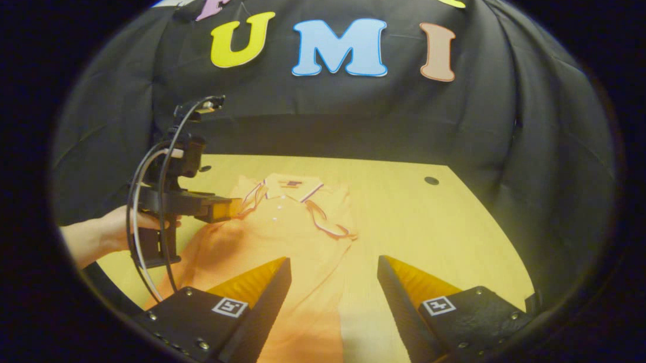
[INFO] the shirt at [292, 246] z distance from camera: 34 cm
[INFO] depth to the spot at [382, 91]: 58 cm
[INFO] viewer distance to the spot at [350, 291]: 25 cm
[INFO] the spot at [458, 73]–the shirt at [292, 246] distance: 85 cm
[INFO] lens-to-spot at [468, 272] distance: 24 cm
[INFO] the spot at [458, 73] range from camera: 47 cm
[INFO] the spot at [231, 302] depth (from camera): 7 cm
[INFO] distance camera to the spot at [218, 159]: 71 cm
